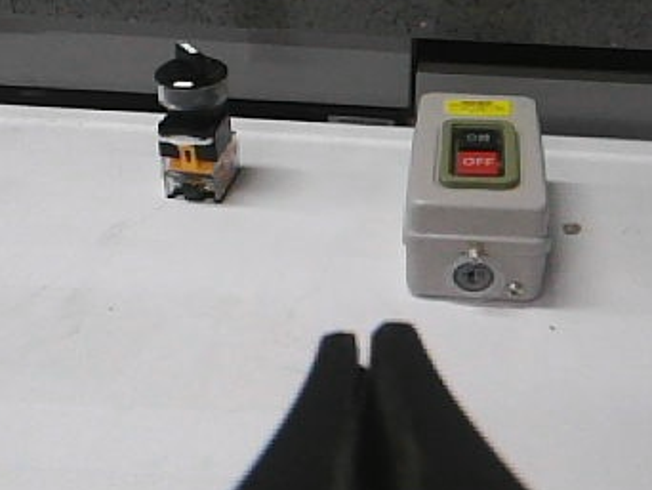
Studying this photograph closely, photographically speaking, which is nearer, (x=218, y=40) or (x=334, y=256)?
(x=334, y=256)

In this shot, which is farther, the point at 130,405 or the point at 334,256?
the point at 334,256

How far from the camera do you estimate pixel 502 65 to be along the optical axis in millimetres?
486

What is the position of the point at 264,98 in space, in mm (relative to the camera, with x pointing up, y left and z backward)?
(83, 35, -523)

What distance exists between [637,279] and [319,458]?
0.335m

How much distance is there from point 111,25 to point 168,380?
0.771 ft

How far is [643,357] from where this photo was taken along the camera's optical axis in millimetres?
356

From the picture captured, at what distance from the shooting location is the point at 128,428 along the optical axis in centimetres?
33.9

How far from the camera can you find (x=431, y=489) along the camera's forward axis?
0.263 ft

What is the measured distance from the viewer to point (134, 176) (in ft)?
1.575

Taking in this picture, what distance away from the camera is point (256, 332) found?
1.237ft

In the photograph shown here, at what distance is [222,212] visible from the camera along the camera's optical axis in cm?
44.8

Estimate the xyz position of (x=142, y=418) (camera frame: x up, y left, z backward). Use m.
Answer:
(-0.060, 0.064, -0.342)

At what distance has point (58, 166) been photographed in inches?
19.31

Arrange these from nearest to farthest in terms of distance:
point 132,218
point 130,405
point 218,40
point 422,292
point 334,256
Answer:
point 130,405
point 422,292
point 334,256
point 132,218
point 218,40

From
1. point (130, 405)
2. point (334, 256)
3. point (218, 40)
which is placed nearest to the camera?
point (130, 405)

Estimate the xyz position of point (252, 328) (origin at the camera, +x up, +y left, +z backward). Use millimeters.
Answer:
(-33, 29, -379)

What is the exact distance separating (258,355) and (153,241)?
0.095 metres

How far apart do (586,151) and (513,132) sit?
3.90 inches

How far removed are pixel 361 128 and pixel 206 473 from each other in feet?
0.797

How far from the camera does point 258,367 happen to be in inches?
14.21

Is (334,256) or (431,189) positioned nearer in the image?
(431,189)

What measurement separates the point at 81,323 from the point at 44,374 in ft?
0.099
